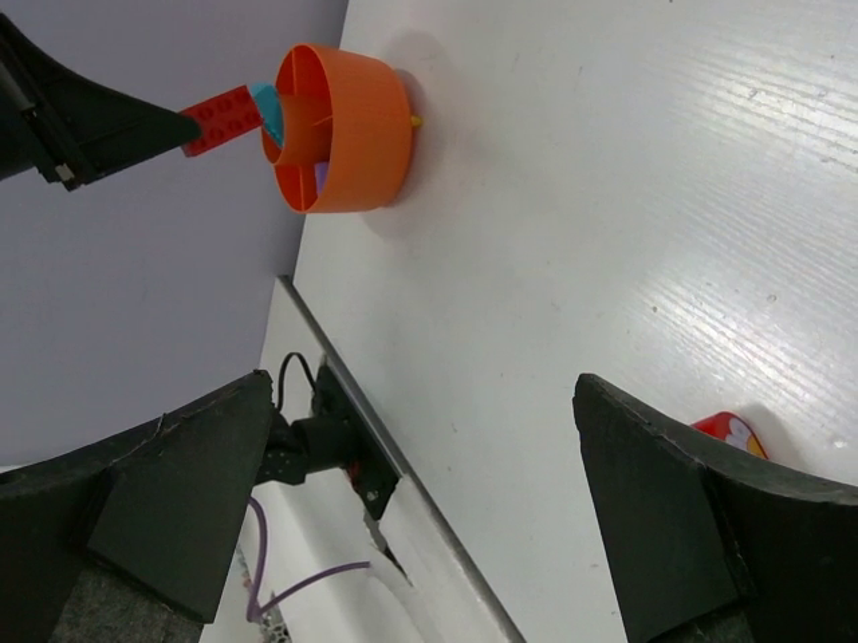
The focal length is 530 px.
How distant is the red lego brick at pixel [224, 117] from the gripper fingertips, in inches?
13.2
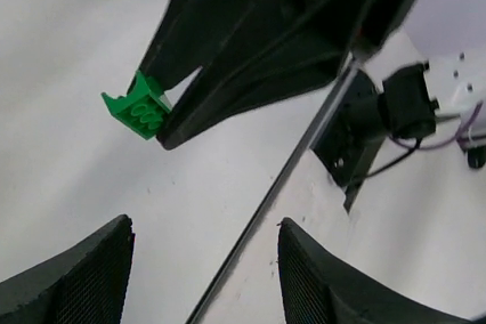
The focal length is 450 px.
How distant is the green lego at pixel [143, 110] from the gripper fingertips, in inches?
1.8
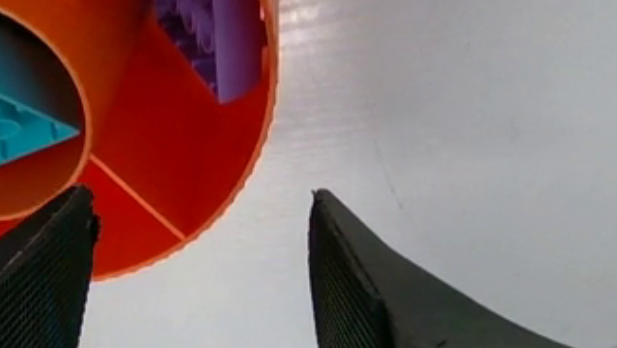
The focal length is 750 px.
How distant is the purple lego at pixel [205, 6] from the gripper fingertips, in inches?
2.9
